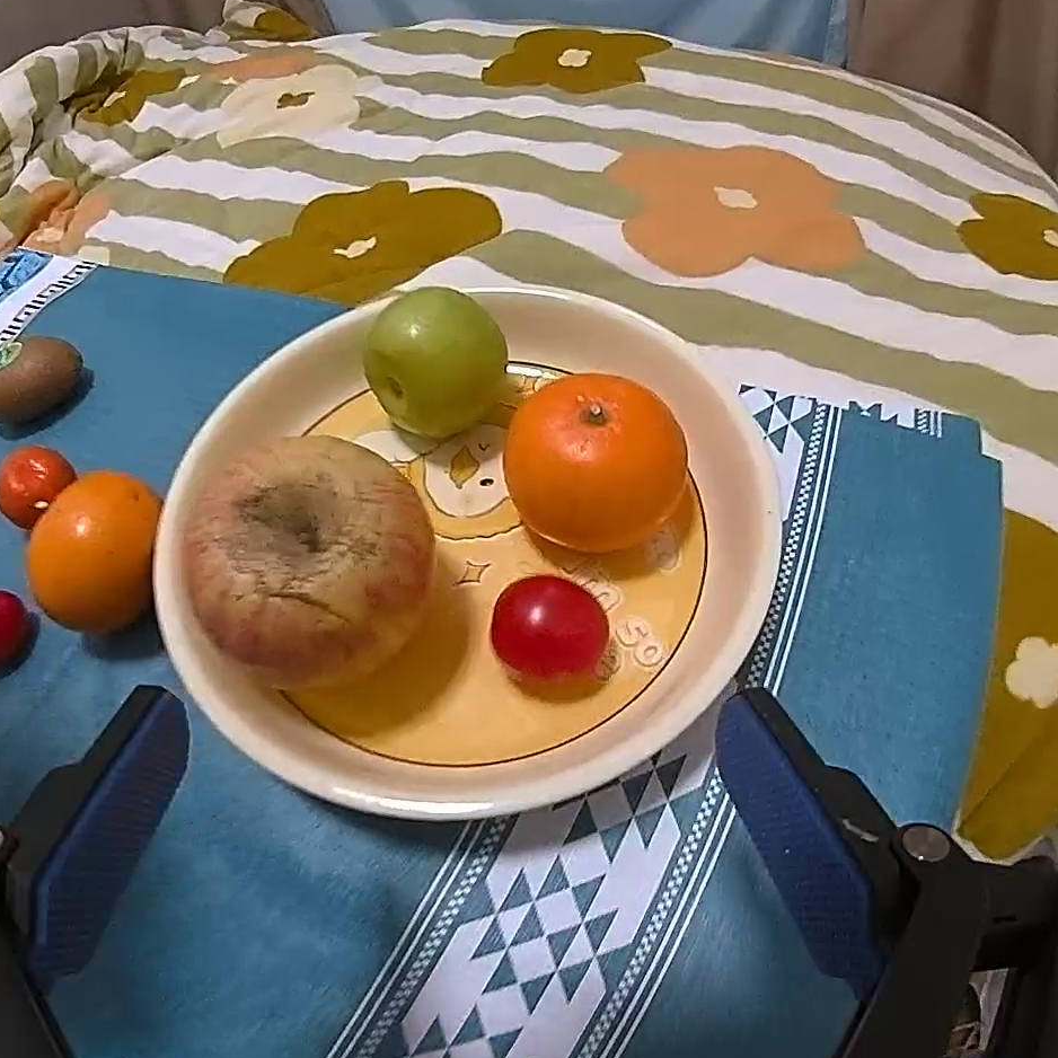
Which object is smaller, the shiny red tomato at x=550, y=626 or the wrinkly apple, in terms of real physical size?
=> shiny red tomato
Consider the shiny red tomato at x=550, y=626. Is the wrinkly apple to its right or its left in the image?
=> left
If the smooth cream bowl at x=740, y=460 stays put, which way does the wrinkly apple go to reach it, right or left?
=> right
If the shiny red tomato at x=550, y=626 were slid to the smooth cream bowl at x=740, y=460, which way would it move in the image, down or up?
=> up
